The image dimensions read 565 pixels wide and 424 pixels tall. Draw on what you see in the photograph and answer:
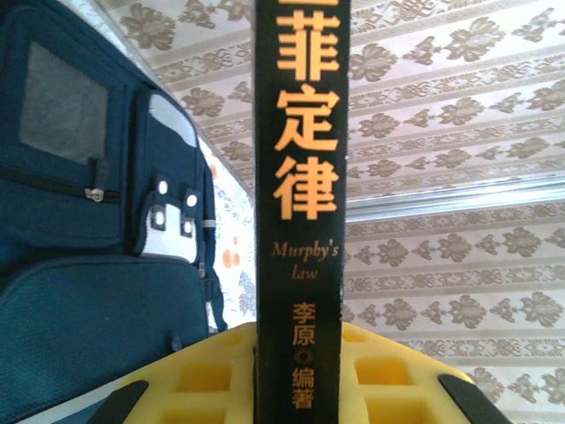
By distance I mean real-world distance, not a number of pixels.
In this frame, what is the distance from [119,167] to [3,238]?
0.388 ft

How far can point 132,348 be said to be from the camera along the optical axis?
288 mm

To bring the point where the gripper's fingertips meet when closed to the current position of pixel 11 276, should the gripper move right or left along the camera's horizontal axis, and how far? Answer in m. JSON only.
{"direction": "left", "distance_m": 0.171}

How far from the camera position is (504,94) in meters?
0.535

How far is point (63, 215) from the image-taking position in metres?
0.250

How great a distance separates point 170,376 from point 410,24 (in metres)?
0.492

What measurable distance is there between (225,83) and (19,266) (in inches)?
15.46

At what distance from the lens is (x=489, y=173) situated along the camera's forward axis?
2.407 ft

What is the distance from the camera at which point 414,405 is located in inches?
2.31

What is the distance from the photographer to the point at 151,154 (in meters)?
0.353

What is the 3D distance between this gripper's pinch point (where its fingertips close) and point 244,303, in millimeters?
611

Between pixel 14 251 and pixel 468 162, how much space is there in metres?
0.744

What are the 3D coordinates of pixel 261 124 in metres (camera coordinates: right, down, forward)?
(-0.003, -0.013, 0.051)

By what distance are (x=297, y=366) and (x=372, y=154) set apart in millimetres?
668

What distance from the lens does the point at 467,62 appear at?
1.591ft

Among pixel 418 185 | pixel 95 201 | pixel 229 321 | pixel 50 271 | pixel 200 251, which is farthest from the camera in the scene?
pixel 418 185

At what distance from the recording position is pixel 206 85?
0.530 metres

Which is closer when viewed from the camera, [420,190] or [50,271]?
[50,271]

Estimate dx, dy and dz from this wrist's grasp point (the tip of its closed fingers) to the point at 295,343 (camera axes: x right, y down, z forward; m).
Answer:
(0.000, -0.013, -0.038)

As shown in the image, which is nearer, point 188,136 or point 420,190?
point 188,136

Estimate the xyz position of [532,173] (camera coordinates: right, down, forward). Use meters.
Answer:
(0.528, -0.083, 0.726)

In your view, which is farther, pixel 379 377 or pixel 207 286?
pixel 207 286

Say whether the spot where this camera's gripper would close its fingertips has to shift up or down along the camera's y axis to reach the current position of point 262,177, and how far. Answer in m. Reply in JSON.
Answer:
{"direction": "up", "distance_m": 0.040}

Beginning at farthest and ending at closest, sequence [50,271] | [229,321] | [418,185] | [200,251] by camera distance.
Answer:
[418,185] → [229,321] → [200,251] → [50,271]

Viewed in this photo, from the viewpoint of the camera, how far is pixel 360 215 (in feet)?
2.816

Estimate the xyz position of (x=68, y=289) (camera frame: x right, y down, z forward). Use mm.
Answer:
(-153, 54, 240)

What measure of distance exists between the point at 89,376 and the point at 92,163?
0.543ft
